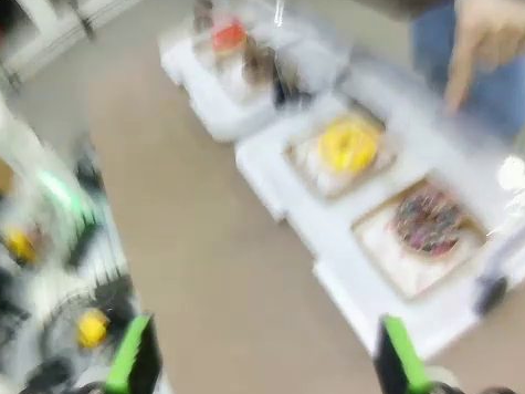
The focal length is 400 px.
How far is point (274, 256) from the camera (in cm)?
59.2
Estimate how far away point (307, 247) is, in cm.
58.1
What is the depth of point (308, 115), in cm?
69.0
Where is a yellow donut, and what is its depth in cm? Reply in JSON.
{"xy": [349, 142], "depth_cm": 60.6}
